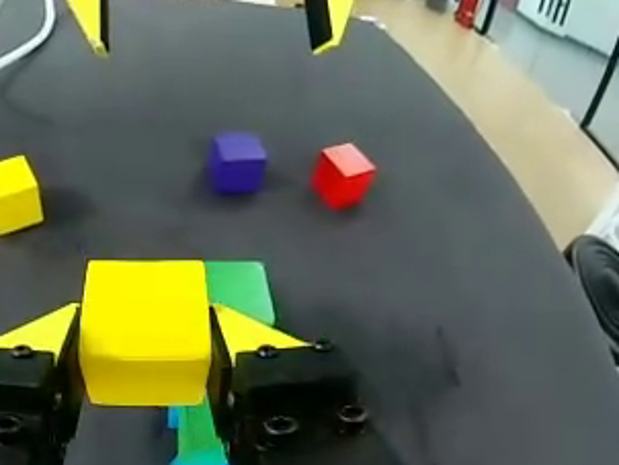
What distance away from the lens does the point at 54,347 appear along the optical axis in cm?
7.5

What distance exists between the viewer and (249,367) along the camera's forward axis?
0.256 feet

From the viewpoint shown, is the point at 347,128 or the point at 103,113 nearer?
the point at 103,113

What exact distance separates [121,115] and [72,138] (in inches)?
1.92

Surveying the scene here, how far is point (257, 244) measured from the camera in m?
0.262

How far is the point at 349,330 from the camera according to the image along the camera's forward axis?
0.787ft

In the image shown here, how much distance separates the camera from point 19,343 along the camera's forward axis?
0.235ft

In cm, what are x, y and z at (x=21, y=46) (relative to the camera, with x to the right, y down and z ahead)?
(-28.4, -18.7, 33.7)

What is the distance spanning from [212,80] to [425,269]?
25.3 centimetres

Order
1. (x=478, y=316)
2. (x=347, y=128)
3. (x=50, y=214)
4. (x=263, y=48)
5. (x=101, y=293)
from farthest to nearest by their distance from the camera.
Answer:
(x=263, y=48) > (x=347, y=128) > (x=478, y=316) > (x=50, y=214) > (x=101, y=293)

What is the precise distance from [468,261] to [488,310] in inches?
1.67

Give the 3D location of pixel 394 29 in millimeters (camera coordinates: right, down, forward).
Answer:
(764, -1526, 3150)

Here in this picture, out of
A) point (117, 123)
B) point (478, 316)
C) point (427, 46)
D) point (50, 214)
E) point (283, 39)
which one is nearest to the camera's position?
point (50, 214)

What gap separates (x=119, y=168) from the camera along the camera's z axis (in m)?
0.268

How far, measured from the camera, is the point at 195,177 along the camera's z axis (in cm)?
28.5

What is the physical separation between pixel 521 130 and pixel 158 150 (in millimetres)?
2738

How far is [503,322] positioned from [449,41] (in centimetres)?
365.5

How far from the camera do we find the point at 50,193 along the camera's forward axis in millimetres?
234

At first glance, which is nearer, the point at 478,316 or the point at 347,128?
the point at 478,316

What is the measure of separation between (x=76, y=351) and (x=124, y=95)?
29.9cm

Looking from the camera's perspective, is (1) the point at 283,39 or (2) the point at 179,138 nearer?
(2) the point at 179,138

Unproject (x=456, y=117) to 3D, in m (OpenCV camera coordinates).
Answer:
(0.174, -0.119, 0.468)

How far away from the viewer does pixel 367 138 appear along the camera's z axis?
15.05 inches
